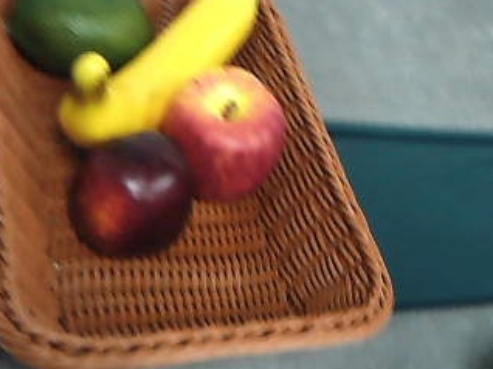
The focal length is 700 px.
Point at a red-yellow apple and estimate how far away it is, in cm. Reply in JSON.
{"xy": [227, 123], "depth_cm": 38.3}
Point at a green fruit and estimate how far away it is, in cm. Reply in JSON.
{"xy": [64, 19], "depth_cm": 41.0}
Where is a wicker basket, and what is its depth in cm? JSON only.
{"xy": [275, 270], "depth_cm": 42.0}
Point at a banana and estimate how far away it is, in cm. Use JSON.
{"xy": [106, 107], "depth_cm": 36.0}
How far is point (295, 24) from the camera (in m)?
0.596
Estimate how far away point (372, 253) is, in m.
0.381
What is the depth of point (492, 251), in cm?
51.2
